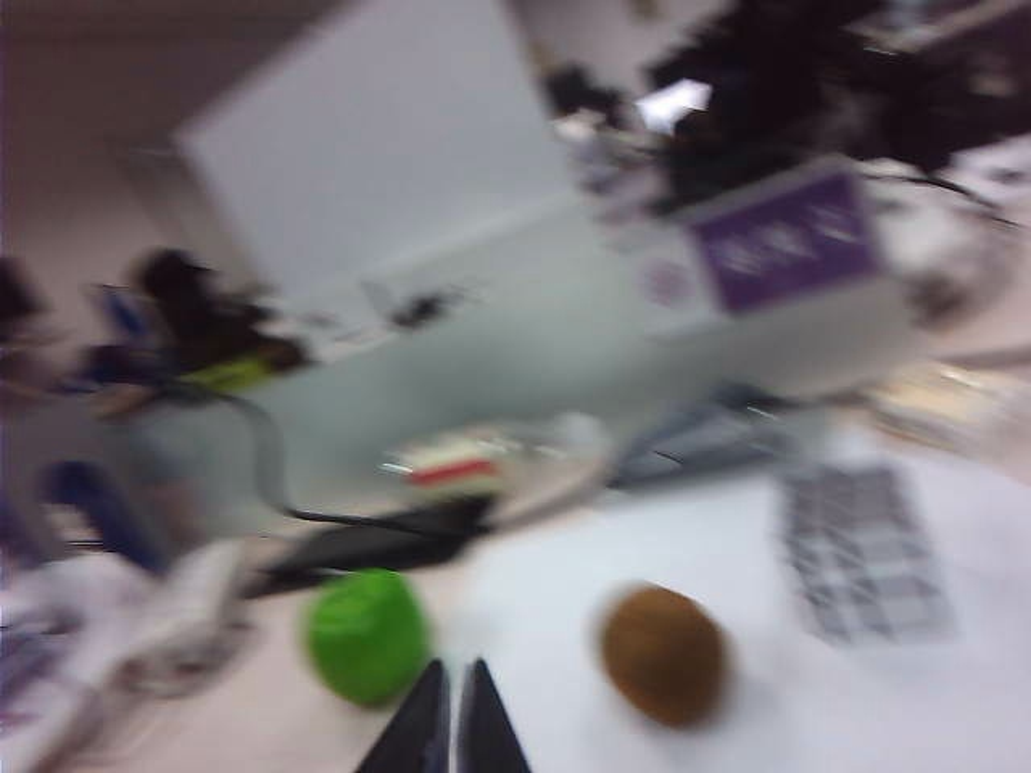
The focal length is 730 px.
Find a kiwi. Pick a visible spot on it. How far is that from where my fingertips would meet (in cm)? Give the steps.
Where the fingertips would meet: pixel (456, 669), depth: about 9.6 cm
Kiwi: pixel (664, 653), depth: about 33.5 cm
Forward = object depth - fingertip depth = 33.5 - 9.6 = 23.9 cm
Right of the fingertips: about 7.3 cm
Down from the fingertips: about 8.6 cm
Straight-line distance = sqrt(forward^2 + right^2 + down^2) = sqrt(23.9^2 + 7.3^2 + 8.6^2) = 26.4 cm
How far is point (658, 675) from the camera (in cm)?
33.3
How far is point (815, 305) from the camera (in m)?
0.55
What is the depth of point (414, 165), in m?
0.79
